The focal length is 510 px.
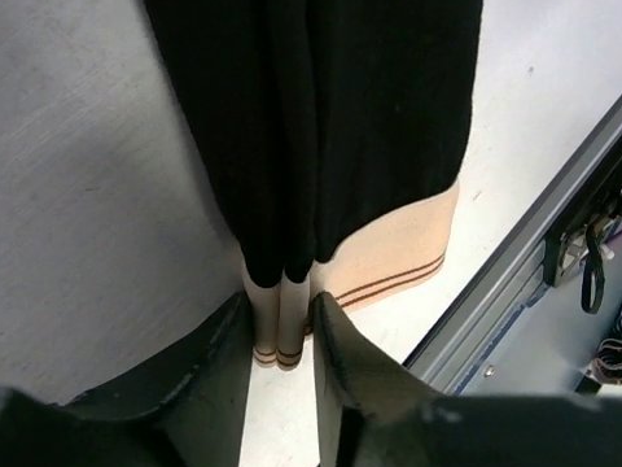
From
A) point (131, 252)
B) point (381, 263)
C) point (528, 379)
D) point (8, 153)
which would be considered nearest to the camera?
point (8, 153)

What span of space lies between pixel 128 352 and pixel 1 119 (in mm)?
65

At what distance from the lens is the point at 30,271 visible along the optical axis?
10.2 centimetres

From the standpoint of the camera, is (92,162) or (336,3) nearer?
(92,162)

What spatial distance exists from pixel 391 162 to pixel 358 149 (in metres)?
0.019

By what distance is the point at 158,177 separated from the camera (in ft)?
0.373

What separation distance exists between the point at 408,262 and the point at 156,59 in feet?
0.417

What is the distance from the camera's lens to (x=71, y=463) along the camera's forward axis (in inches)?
1.61

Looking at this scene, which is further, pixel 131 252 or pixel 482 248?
pixel 482 248

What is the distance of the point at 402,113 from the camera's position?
0.524 feet

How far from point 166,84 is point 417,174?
9.8 cm

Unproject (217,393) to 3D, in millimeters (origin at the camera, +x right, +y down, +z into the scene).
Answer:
(-16, 28, 89)

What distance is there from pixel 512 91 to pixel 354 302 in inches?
4.47

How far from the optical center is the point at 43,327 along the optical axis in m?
0.109

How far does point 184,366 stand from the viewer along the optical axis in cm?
8.7

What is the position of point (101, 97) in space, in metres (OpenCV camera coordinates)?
(-0.041, -0.026, 0.098)

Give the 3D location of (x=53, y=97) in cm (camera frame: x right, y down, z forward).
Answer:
(-4.7, -2.5, 9.2)

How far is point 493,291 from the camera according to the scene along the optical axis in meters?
0.313

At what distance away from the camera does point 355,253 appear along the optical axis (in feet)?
0.563

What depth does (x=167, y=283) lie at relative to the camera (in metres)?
0.128

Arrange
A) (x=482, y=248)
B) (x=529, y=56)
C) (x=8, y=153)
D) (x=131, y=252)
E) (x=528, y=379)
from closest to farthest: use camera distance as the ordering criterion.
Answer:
(x=8, y=153) → (x=131, y=252) → (x=529, y=56) → (x=482, y=248) → (x=528, y=379)

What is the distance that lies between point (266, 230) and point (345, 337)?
0.042 m

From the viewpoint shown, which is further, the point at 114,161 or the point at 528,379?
the point at 528,379
